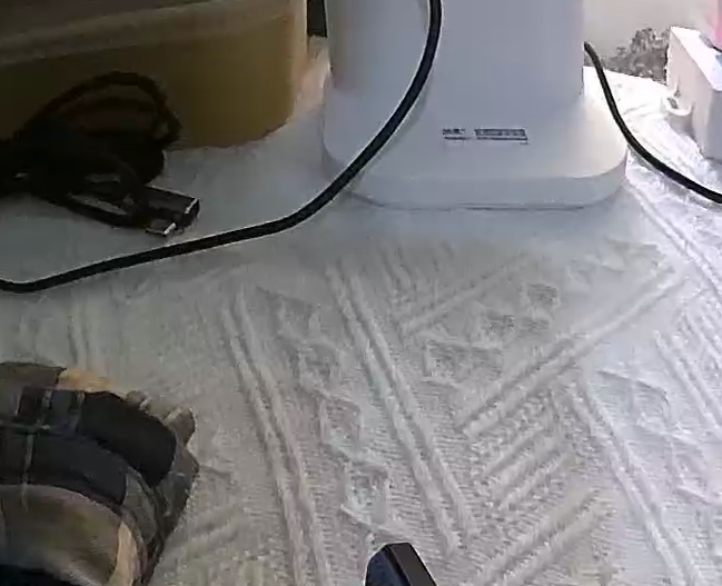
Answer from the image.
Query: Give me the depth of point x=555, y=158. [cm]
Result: roughly 21.0 centimeters
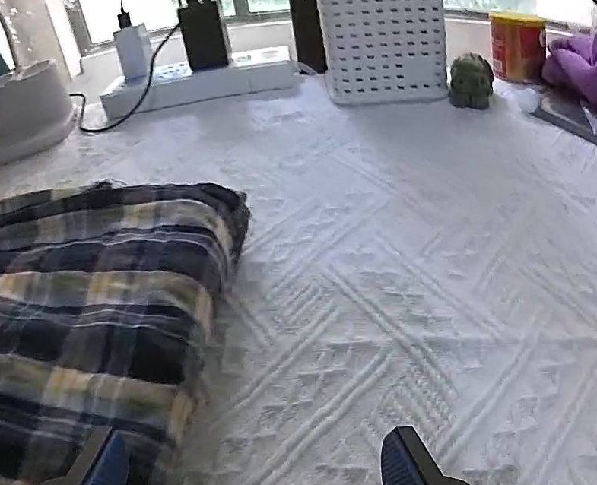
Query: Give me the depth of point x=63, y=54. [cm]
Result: roughly 176.8 centimeters
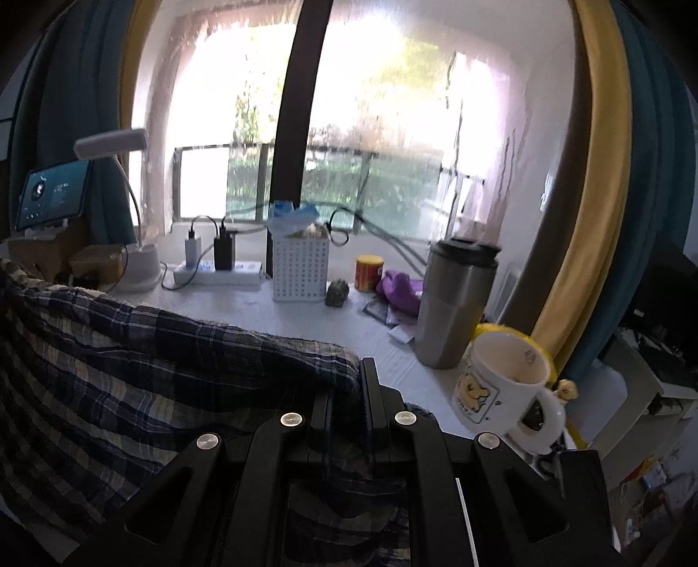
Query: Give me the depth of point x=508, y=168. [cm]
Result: roughly 157.4 centimeters
